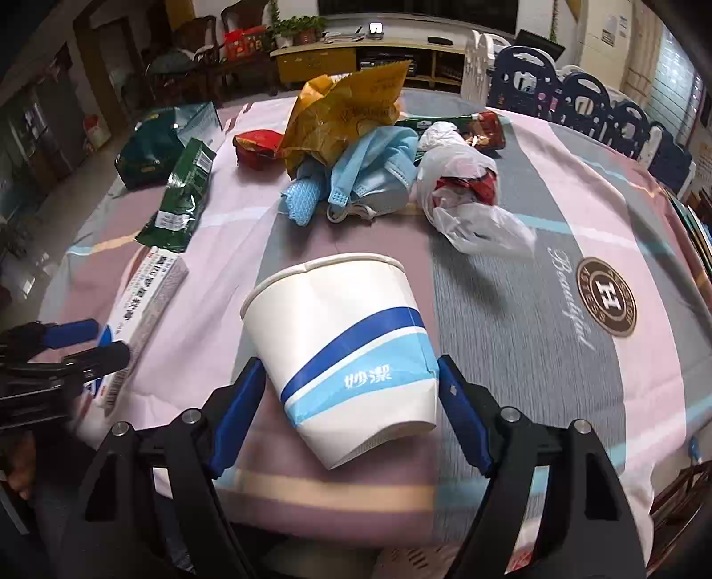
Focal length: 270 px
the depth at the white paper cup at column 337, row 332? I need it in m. 0.104m.
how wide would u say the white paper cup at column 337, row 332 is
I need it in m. 0.067m.
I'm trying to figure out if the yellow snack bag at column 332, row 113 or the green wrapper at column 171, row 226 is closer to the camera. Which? The yellow snack bag.
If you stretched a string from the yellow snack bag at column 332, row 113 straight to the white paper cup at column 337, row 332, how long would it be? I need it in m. 0.155m.
